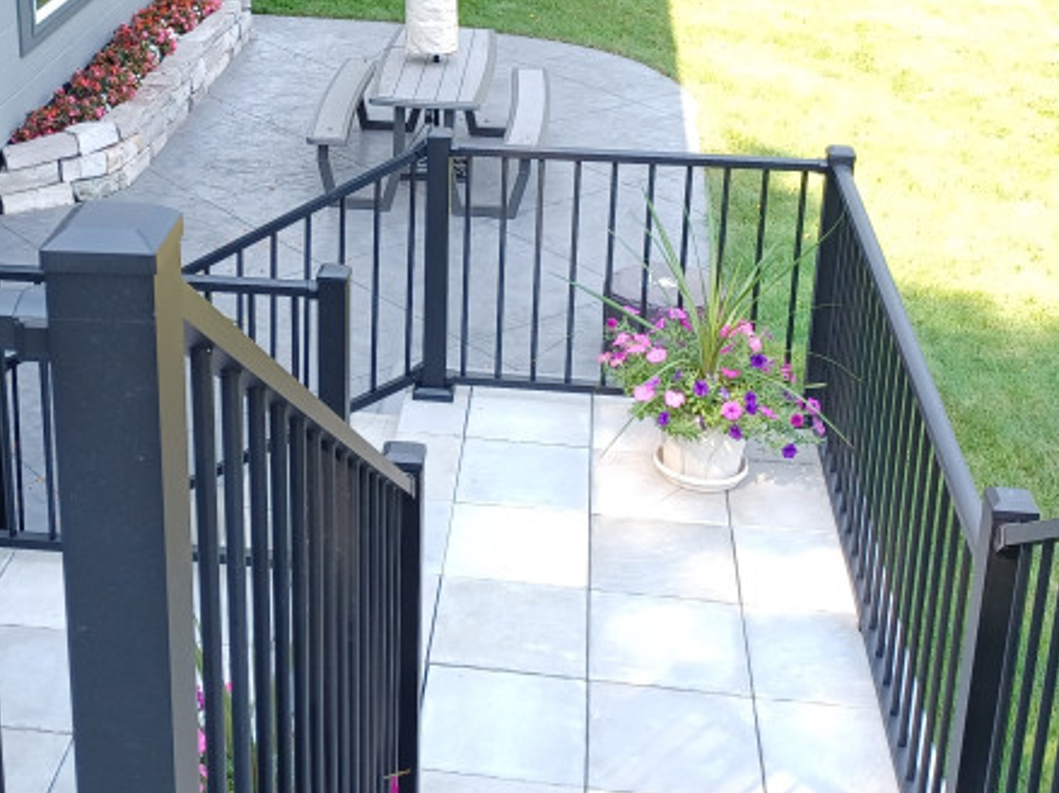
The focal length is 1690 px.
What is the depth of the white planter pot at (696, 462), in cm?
566.8
